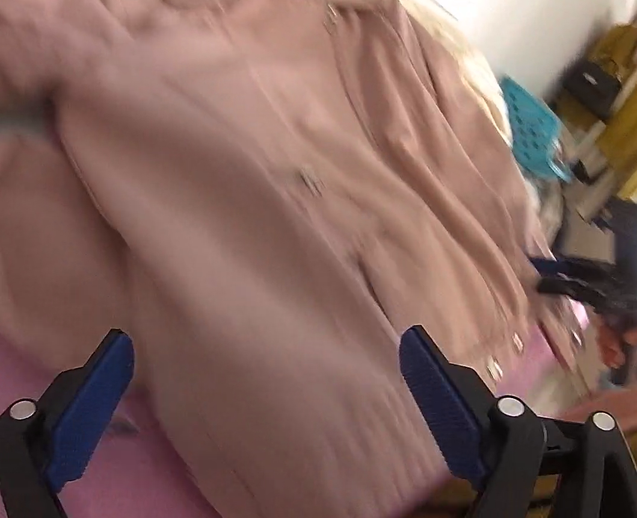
the spot at (44, 409) distance from viewpoint: 2.2 in
the spot at (387, 80) z distance from camera: 14.0 in
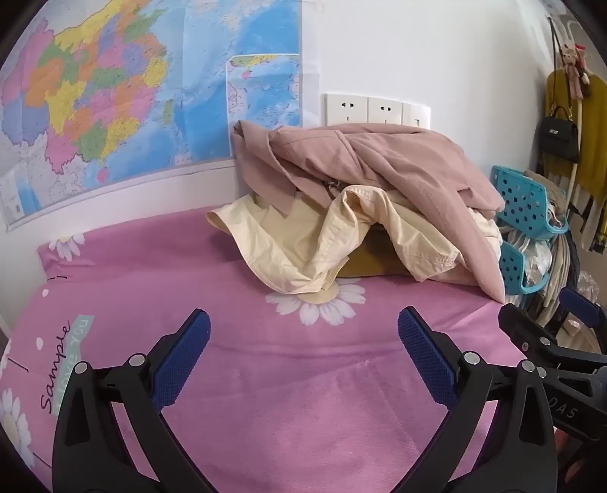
the spot at (368, 54) distance from viewpoint: 14.0 in
the spot at (377, 307) z distance from camera: 11.9 in
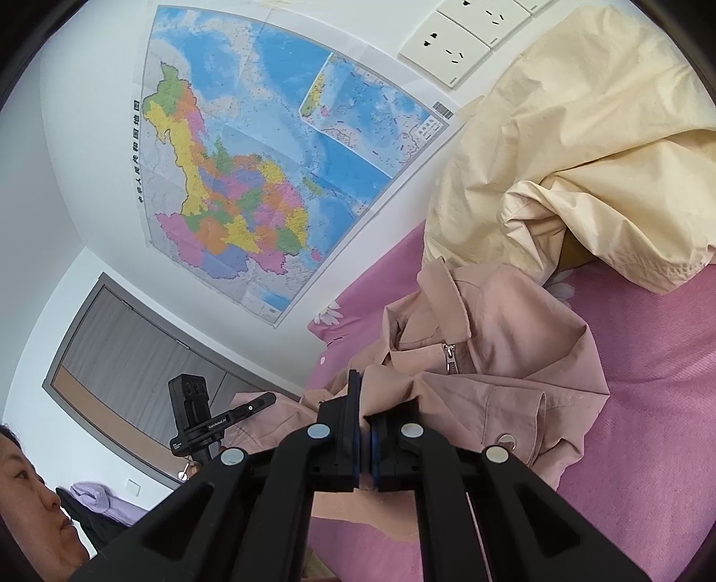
the spot at (251, 221) distance from viewpoint: 22.6 in
the spot at (222, 395) z distance from camera: 57.0 in
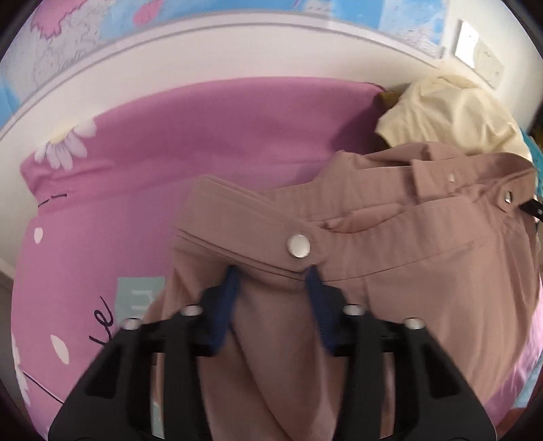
the spot at (196, 73) distance from viewpoint: 7.4 in
the spot at (379, 132) z distance from camera: 7.9 in
